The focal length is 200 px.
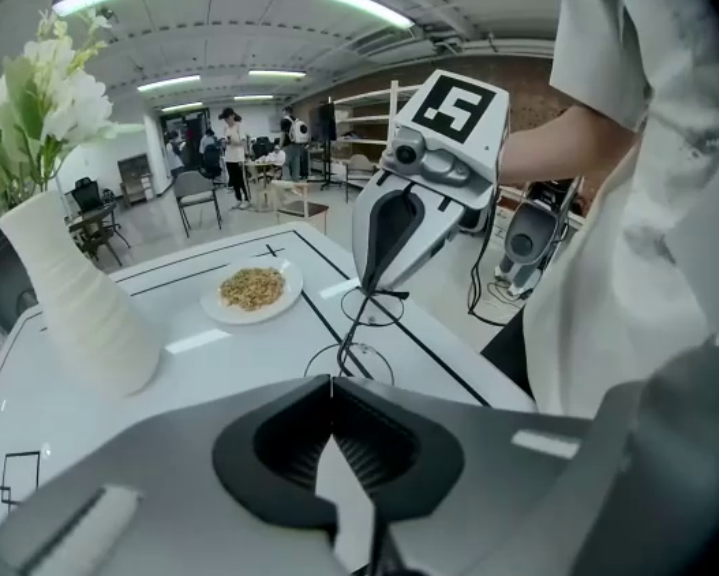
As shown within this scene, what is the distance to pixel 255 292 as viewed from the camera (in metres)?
0.26

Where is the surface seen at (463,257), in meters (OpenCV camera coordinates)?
(1.263, -0.359, 2.390)

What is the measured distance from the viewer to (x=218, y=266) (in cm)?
32.3

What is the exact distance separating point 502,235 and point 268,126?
19.048ft

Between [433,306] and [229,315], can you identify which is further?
[433,306]

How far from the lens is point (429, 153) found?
0.15 m

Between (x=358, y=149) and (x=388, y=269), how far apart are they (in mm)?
5111

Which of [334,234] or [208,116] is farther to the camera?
[208,116]

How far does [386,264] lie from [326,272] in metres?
0.19

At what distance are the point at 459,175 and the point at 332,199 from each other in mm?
3730

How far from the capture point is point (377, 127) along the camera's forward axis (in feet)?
12.24

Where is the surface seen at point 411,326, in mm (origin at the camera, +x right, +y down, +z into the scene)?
(69, 51, 269)

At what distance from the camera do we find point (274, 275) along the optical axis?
0.30m

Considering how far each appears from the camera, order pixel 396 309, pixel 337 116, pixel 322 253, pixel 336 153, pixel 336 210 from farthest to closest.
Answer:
1. pixel 336 153
2. pixel 337 116
3. pixel 336 210
4. pixel 322 253
5. pixel 396 309

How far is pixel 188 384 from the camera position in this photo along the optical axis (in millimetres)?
164

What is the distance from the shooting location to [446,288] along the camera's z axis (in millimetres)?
1893

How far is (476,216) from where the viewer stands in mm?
175

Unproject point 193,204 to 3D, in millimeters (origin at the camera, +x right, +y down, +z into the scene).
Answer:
(-1990, -1013, 1874)

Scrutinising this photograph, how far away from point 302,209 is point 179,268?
1549mm

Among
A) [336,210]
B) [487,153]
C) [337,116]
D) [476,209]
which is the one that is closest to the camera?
[487,153]

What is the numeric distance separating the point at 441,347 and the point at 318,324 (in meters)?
0.16

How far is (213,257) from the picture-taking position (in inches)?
13.58

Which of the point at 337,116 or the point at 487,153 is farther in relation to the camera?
the point at 337,116
